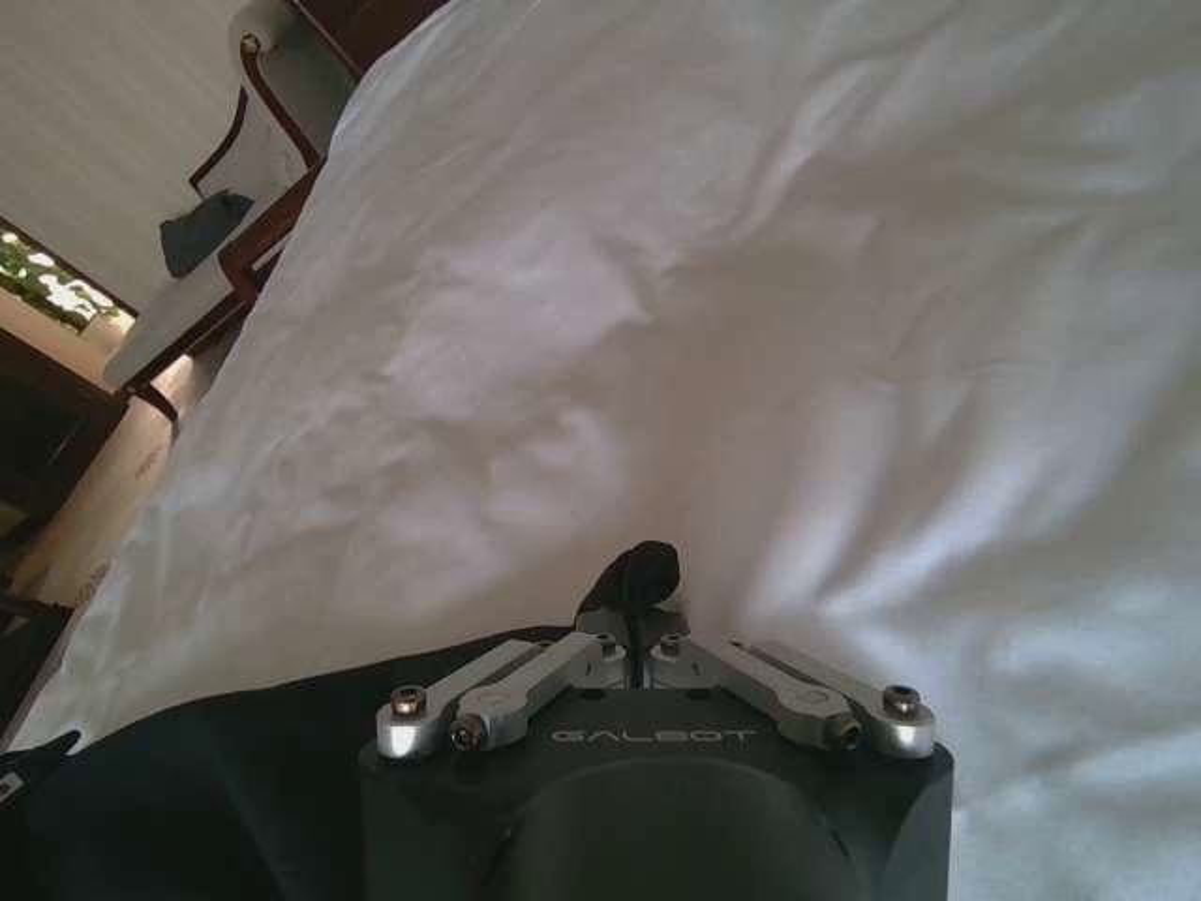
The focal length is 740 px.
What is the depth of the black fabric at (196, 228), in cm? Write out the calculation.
Actual span ≈ 44.0 cm
Edge pixels: (165, 256), (237, 195)
Span in the image = √((237 - 165)² + (256 - 195)²) = 94 px
Depth = focal length × actual span / span in the image = 740 × 44.0 / 94 = 346.4 cm
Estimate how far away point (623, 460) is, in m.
0.310
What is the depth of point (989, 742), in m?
0.166
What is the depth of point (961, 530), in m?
0.195
